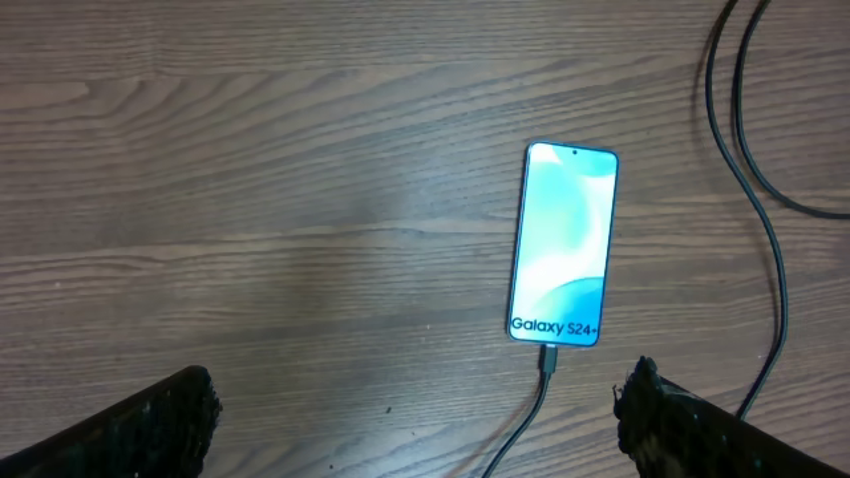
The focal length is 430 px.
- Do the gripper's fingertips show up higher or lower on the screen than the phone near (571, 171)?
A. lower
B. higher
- A.
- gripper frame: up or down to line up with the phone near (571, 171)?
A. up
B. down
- B.
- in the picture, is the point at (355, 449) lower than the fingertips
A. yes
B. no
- A.
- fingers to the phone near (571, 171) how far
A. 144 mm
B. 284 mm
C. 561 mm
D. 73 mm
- B.
